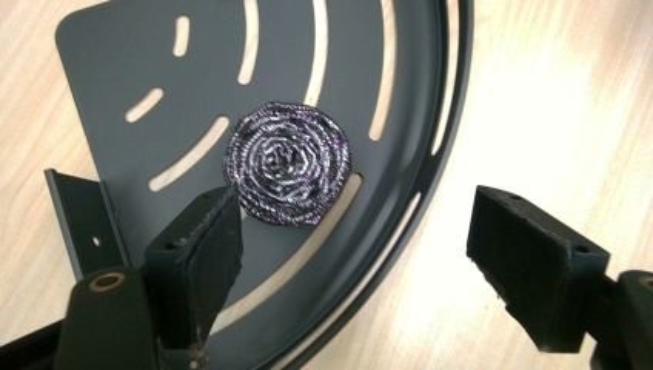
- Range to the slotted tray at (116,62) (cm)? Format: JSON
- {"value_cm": 19}
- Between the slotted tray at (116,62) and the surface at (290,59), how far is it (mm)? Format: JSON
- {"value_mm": 99}
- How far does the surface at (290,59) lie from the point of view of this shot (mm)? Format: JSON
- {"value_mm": 193}
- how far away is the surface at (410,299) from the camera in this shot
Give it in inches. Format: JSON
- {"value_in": 7}
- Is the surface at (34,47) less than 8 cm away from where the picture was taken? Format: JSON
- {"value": false}
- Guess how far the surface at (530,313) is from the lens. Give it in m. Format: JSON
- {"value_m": 0.08}
